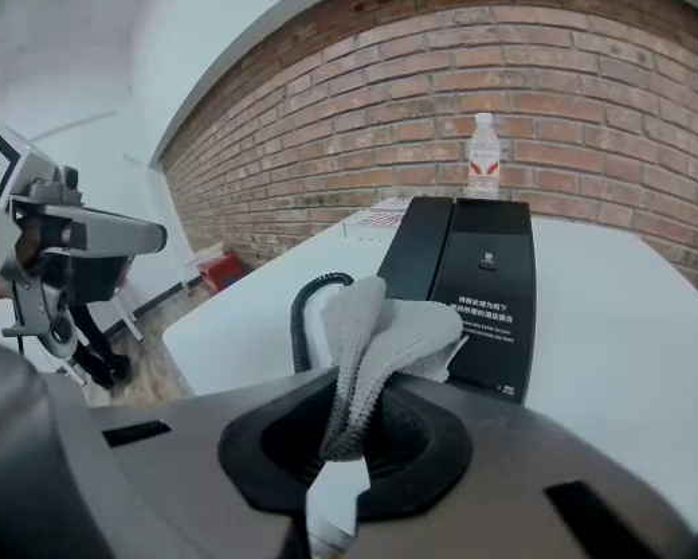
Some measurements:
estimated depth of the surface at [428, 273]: 15cm
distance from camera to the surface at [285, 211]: 84cm
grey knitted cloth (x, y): [373, 335]
